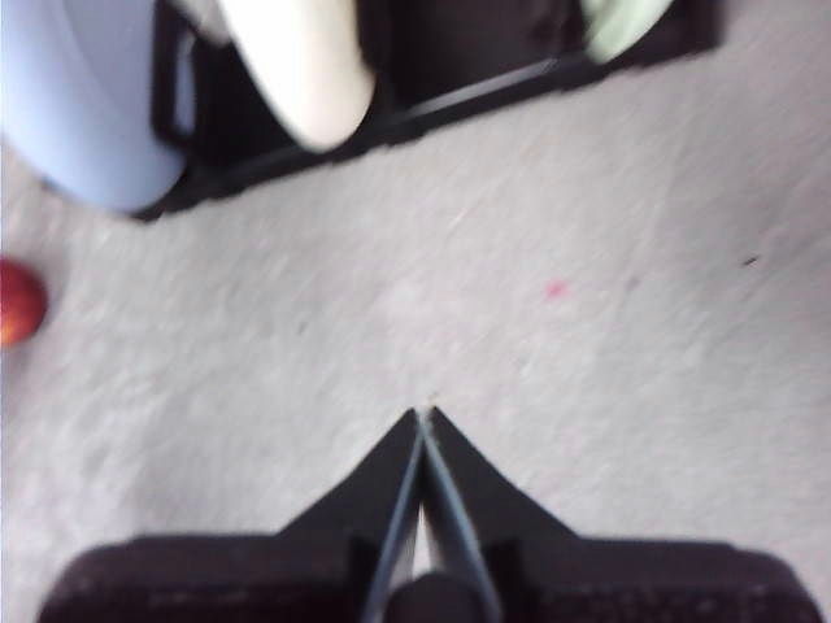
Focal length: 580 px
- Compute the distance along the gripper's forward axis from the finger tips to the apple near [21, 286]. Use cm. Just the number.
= 31.4
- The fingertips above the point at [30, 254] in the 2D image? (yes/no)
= No
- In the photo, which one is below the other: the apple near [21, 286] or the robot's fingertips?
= The robot's fingertips
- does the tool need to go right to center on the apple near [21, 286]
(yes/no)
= No
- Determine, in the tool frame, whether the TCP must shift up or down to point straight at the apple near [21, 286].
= down
